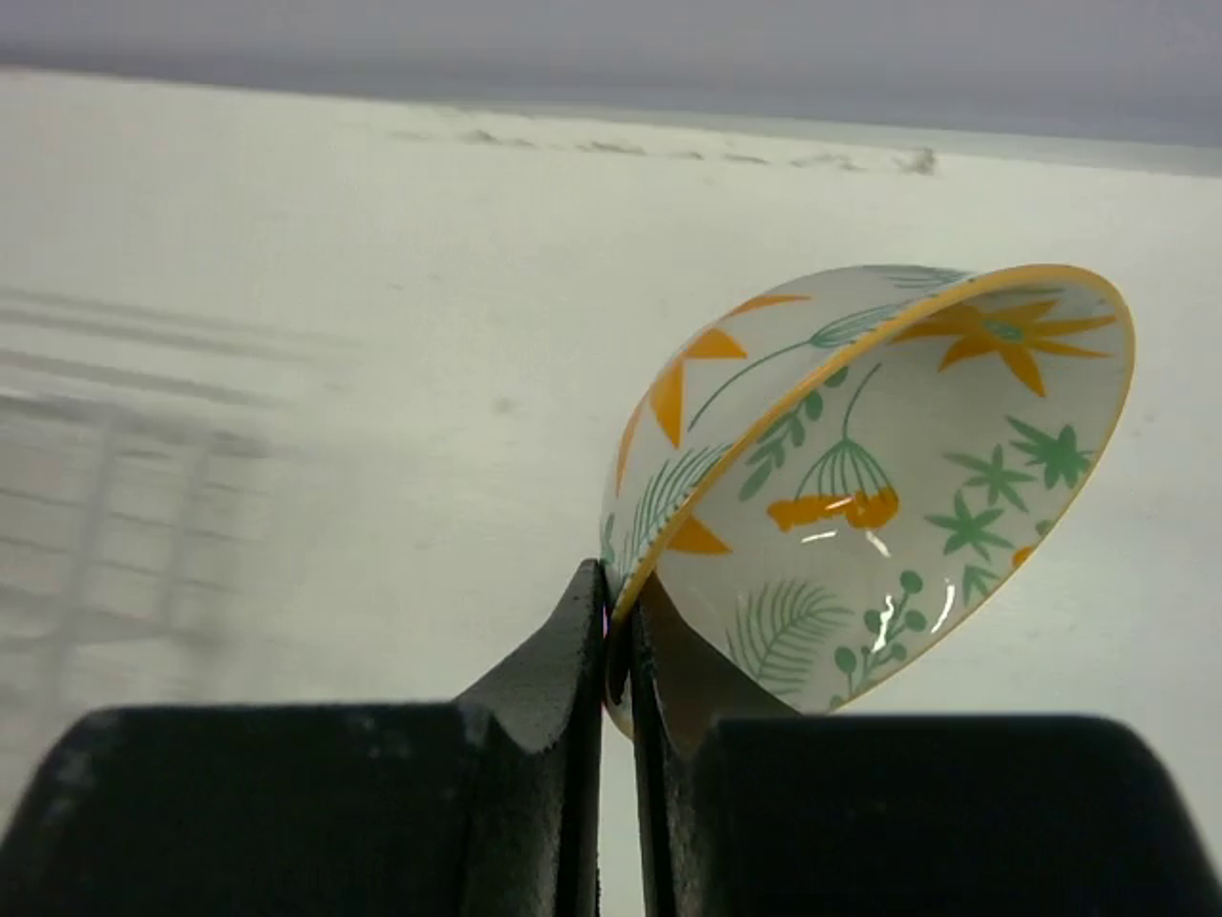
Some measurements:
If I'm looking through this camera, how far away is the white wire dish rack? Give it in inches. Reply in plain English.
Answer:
About 15.8 in.
